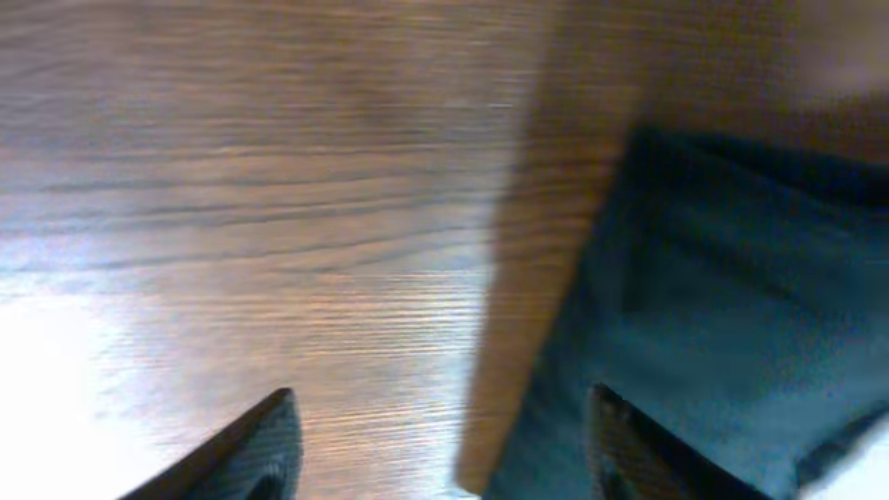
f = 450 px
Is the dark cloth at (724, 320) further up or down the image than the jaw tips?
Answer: Up
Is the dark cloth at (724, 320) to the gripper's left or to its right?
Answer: Right
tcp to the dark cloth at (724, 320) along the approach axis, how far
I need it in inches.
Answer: 2.4 in
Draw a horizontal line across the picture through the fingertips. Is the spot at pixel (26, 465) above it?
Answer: No
